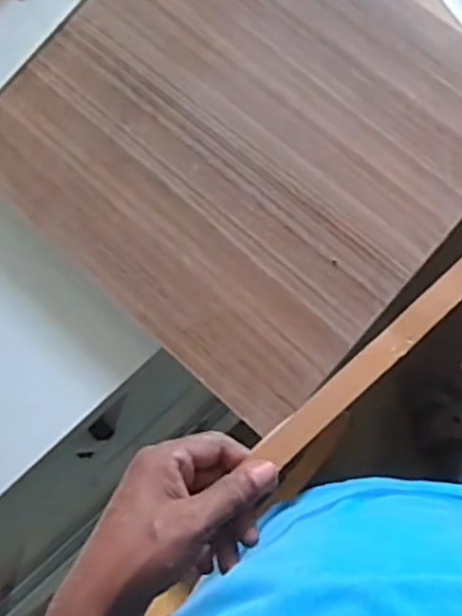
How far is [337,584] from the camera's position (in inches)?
12.87

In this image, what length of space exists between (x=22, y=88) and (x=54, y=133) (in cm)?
6.3

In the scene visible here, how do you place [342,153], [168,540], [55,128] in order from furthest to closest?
[55,128] > [342,153] > [168,540]

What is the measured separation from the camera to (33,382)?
0.700m

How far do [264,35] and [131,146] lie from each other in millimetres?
166

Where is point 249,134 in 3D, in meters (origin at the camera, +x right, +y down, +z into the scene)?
(0.020, -0.162, 0.656)

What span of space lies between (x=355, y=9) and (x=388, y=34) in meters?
0.041

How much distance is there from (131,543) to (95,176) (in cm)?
38.1

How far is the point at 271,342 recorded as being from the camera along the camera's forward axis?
0.628 m

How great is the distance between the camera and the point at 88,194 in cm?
68.8

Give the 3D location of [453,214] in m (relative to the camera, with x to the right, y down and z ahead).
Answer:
(0.196, -0.083, 0.600)

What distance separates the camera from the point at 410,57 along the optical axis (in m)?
0.634

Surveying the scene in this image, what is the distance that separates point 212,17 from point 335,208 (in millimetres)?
230

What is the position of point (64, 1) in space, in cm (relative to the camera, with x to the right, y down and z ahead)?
(-16.8, -31.9, 75.3)

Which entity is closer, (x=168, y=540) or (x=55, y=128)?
(x=168, y=540)

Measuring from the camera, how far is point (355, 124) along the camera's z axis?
2.094ft

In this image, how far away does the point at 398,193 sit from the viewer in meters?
0.619

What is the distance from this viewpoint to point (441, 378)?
1.349 meters

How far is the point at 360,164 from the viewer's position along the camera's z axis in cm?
63.3

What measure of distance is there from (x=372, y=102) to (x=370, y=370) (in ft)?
0.934

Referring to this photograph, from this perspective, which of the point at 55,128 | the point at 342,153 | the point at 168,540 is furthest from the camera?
the point at 55,128
